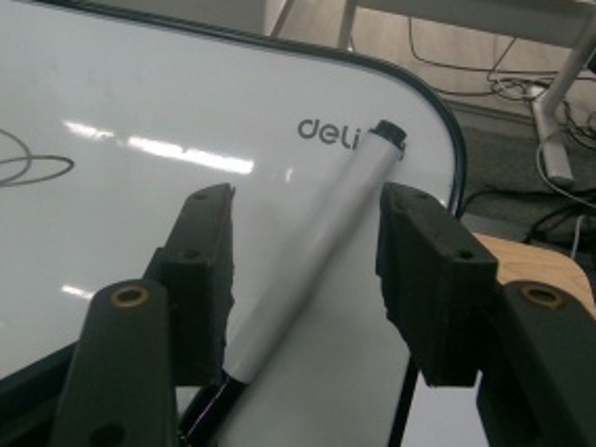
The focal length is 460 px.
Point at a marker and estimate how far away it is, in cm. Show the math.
Pixel: (252, 347)
Opposite edges: (278, 276), (309, 296)
Size in the image = sqrt((309 - 278)^2 + (296 - 276)^2) = 37 px
Real size: about 1.0 cm
Depth = focal length * real size / size in the image = 460 * 1.0 / 37 = 12.4 cm
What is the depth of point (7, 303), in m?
0.136
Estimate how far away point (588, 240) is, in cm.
118.7
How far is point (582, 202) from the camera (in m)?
1.365
